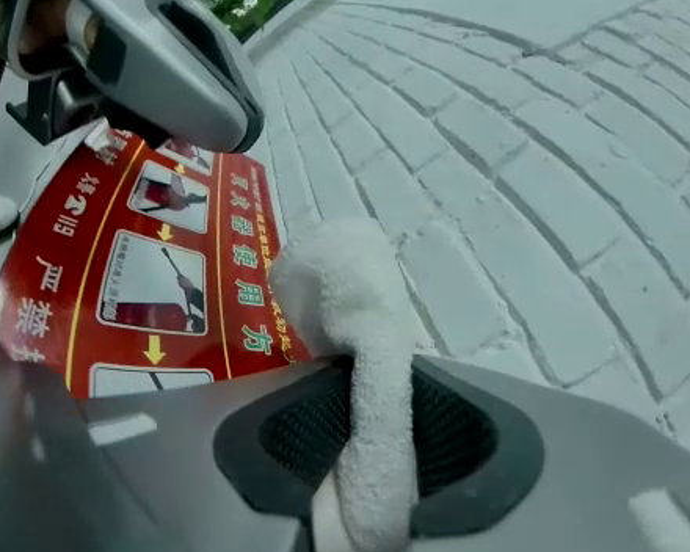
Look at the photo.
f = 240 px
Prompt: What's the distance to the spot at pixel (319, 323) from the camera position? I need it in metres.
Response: 0.108 metres.

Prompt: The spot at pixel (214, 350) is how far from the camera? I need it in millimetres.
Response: 132 millimetres.

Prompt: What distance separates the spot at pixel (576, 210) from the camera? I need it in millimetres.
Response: 133 millimetres.

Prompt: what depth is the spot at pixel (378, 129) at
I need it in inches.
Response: 11.1 inches.

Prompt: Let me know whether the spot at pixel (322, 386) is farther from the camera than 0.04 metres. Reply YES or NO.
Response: YES.

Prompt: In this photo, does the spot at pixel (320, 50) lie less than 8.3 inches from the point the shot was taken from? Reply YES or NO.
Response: NO.

